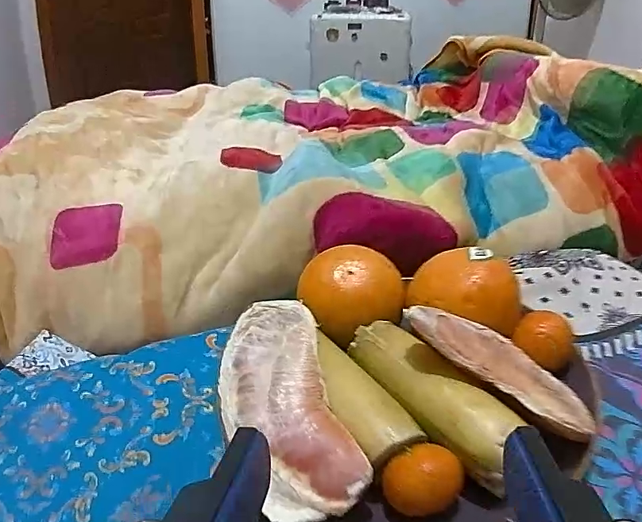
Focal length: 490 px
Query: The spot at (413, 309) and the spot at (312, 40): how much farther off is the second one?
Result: 139.0 centimetres.
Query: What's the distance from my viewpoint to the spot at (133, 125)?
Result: 74.0 centimetres.
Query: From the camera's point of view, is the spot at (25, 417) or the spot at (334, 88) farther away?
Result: The spot at (334, 88).
